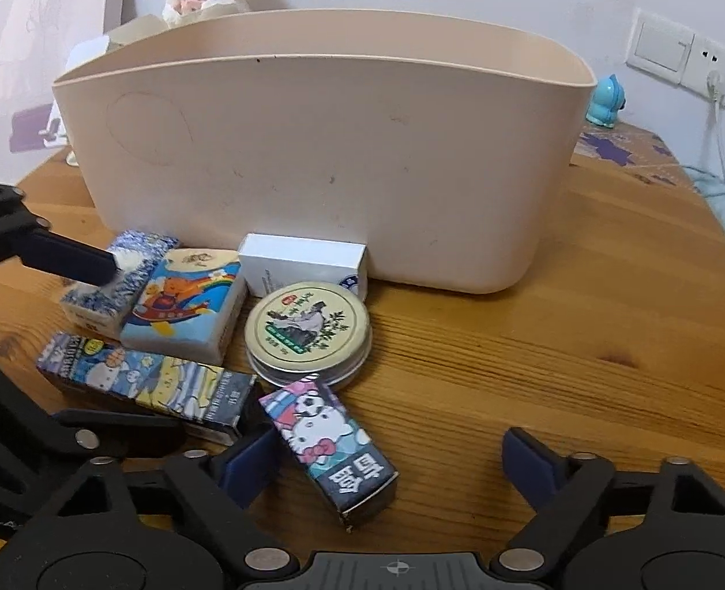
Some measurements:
How much more remote from the camera is the blue-patterned tissue pack @ (130, 269) than the beige plastic bin @ (342, 159)? Use a full sentence. The blue-patterned tissue pack @ (130, 269) sits deeper in the scene than the beige plastic bin @ (342, 159), by 3.9 cm.
For this image, determine the depth of the Hello Kitty box @ (331, 448). Use a full sentence. The z-distance from the camera to the Hello Kitty box @ (331, 448) is 13.2 cm.
Find the real distance, not the image one, between the rainbow bear tissue pack @ (188, 304) and the surface at (697, 231). Use a full sentence. A straight line from the rainbow bear tissue pack @ (188, 304) to the surface at (697, 231) would be 39.3 cm long.
Is the long cartoon box @ (152, 379) more in the foreground than the rainbow bear tissue pack @ (188, 304)? Answer yes or no. yes
Tell me the distance from the viewpoint to the round tin @ (308, 326). Use a full sentence. The round tin @ (308, 326) has a depth from the camera of 17.5 cm.
